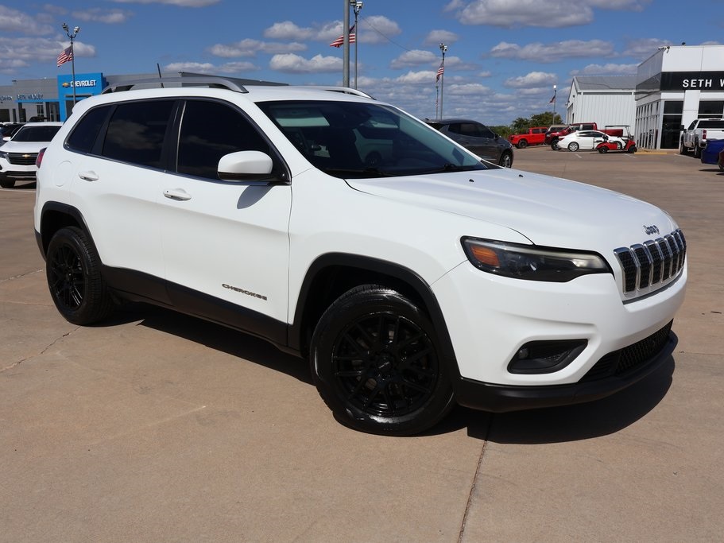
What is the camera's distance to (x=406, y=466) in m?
3.31

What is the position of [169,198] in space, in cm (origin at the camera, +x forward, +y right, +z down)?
(437, -118, -45)

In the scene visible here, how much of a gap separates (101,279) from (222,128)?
1.60 m

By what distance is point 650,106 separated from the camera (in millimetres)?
52045

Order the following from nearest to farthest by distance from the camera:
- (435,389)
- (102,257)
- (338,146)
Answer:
(435,389) < (338,146) < (102,257)

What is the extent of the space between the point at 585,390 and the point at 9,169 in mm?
16726

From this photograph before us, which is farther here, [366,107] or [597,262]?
[366,107]

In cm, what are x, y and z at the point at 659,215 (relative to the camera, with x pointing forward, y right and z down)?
(390, 162, -31)

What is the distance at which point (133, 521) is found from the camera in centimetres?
284

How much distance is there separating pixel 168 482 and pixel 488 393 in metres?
1.47

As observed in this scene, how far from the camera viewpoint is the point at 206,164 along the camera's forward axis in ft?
14.1

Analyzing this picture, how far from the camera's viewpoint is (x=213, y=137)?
14.2ft

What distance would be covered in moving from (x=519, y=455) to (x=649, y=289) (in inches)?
40.1

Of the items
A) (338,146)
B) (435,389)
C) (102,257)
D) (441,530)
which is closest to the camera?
(441,530)

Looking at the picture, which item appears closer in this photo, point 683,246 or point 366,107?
point 683,246

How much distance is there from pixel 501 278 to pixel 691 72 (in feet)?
164

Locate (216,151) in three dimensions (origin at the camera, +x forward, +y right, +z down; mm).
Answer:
(4261, -873, -720)

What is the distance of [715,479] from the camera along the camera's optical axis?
10.5ft

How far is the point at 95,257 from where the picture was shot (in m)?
5.02

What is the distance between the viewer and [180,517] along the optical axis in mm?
2868

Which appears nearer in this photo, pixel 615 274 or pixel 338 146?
pixel 615 274

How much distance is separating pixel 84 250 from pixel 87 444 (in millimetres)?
1952

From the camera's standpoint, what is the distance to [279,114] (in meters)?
4.14
